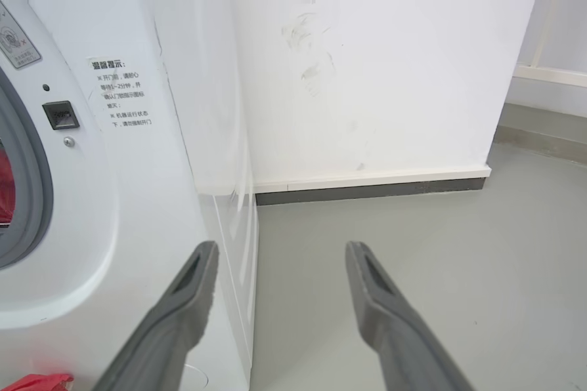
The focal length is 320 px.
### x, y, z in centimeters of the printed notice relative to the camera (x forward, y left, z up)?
(23.1, 11.4, 10.4)

